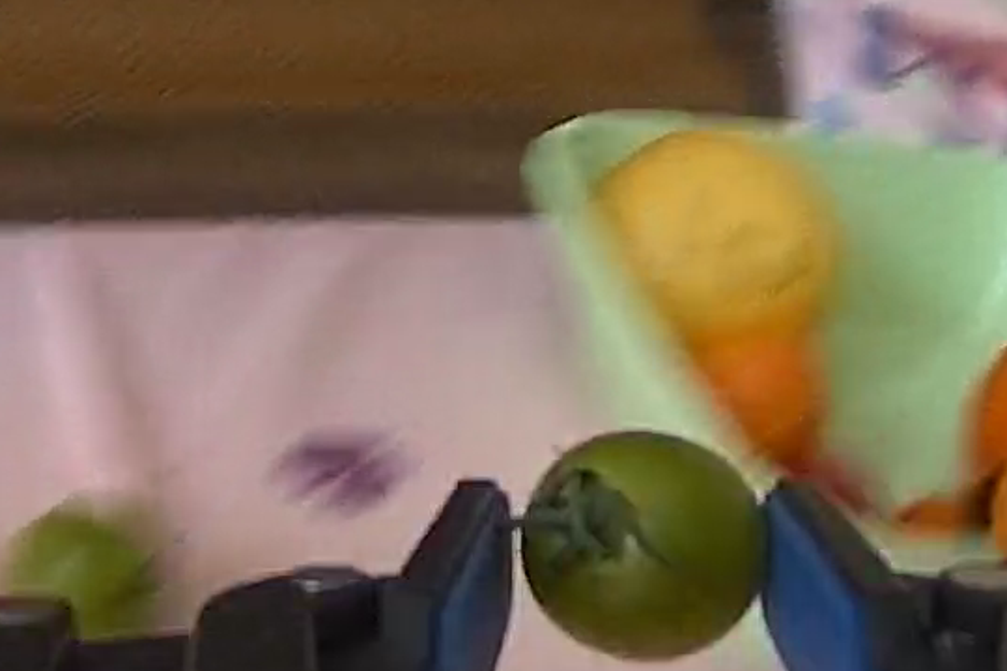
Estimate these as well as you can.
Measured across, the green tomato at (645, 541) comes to 25 mm.
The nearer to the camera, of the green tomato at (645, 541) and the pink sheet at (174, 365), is the green tomato.
